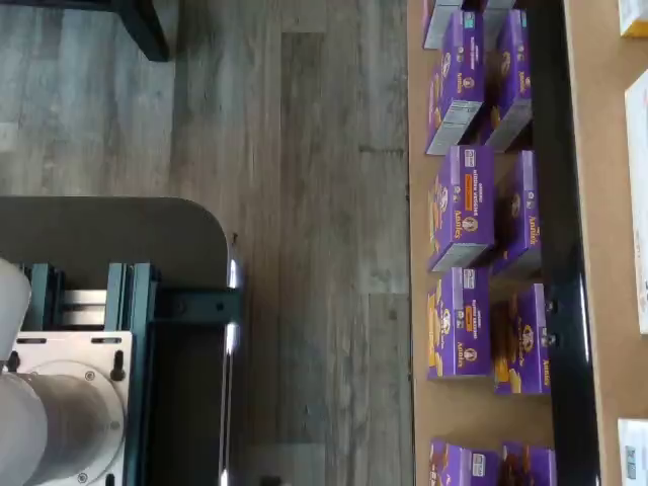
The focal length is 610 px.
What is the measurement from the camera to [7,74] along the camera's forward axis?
1.152m

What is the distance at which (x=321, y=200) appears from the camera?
1080 millimetres

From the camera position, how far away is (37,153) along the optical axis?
1.115 m

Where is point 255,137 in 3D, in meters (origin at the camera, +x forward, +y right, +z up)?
(1.113, -0.140, 0.213)

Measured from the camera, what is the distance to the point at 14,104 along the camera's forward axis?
3.733ft

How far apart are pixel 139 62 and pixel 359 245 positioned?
54.4 centimetres

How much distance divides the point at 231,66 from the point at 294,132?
7.04 inches

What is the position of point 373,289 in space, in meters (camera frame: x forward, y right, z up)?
(1.041, 0.069, -0.060)

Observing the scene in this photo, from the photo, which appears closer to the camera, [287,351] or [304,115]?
[287,351]

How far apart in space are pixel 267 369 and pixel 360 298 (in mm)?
196

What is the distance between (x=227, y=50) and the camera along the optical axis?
1155 millimetres

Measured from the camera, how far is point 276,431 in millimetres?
996

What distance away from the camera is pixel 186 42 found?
116.0cm

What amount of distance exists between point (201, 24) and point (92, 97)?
0.246m

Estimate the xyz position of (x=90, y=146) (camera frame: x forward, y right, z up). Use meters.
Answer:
(1.116, -0.440, 0.195)

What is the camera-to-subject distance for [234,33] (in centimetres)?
116.2

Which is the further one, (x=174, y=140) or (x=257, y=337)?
(x=174, y=140)

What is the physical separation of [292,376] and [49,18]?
826mm

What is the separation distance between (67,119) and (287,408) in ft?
2.165

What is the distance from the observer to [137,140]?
1117 millimetres
